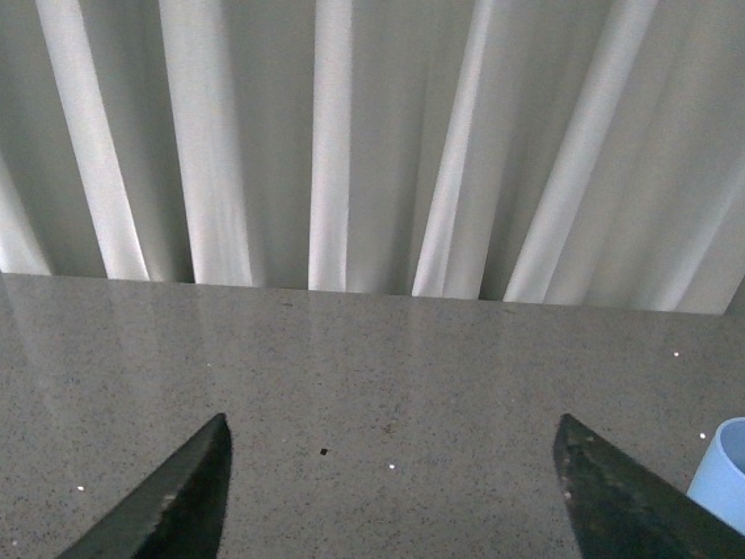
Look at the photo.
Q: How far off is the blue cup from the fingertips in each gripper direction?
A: right 0.234 m; down 0.182 m; forward 0.153 m
